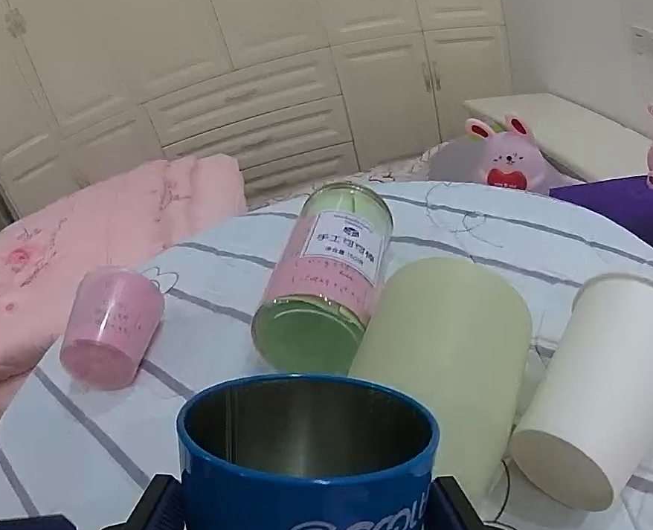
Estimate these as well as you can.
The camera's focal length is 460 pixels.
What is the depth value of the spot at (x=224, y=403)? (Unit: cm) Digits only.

11.9

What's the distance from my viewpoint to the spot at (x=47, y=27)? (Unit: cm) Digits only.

147.6

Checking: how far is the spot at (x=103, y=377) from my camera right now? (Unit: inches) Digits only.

10.9

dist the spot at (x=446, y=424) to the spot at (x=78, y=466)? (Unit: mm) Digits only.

222

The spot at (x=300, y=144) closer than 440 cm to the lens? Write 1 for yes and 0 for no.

1

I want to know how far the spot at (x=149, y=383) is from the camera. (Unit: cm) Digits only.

28.1

